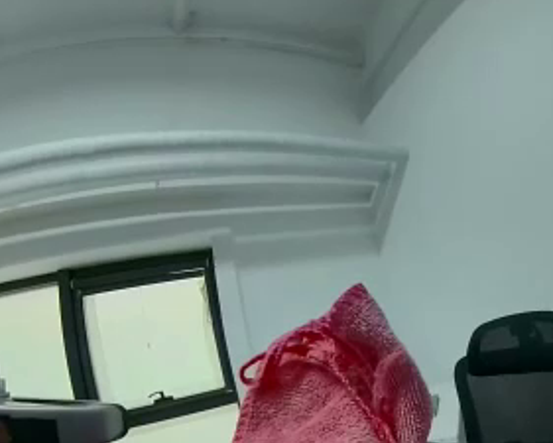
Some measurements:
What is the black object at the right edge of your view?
It looks like the back and headrest of an office chair.
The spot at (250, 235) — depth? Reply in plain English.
Approximately 183.7cm.
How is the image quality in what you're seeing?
The picture is somewhat soft and low in detail, with a slightly dull, greenish-grey tint.
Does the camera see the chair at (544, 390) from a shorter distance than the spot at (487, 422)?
Yes.
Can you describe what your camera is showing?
I see a bunched-up reddish-pink cloth in front of a pale wall, with a dark-framed window on the left, part of a black chair on the right, and white ducts or pipes running near the ceiling.
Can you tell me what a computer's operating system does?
It manages the computer's hardware and lets other programs run on it.
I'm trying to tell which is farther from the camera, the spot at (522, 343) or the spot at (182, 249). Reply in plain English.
It's the spot at (182, 249).
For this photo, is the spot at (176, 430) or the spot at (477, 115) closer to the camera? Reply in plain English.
Closer: the spot at (477, 115)
